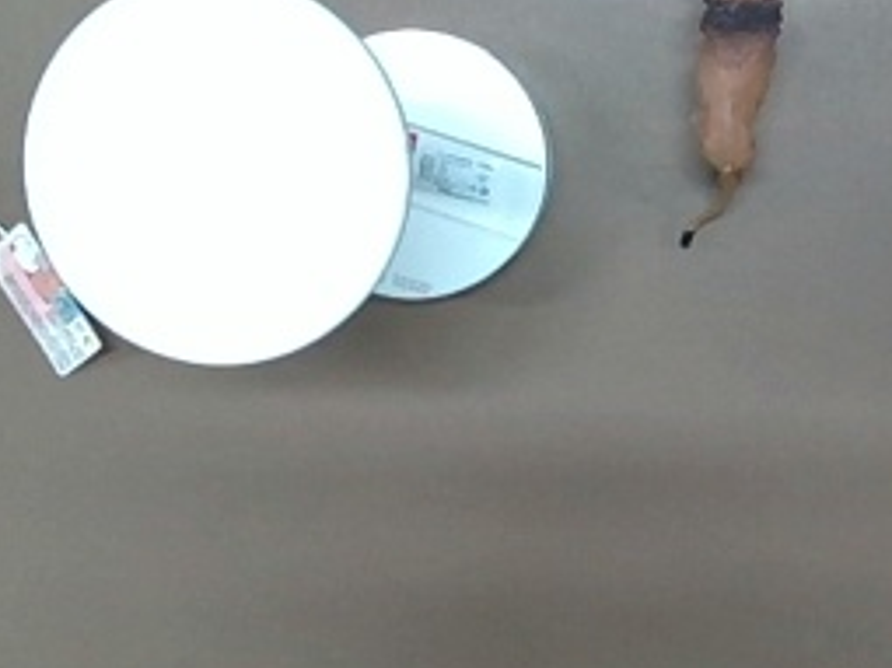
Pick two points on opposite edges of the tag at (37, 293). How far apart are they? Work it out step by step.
Physical span ≈ 7.0 cm
Opposite edges: (1, 238), (84, 363)
Apparent span = √((84 - 1)² + (363 - 238)²) = 150 px
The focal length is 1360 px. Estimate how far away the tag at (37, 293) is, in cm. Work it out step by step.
Distance from the camera = focal length · physical span / apparent span = 1360 · 7.0 / 150 = 63.5 cm
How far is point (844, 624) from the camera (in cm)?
62.9
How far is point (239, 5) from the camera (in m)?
0.396
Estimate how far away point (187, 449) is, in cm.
63.5
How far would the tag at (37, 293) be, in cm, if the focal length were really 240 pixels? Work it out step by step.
Distance from the camera = focal length · physical span / apparent span = 240 · 7.0 / 150 = 11.2 cm
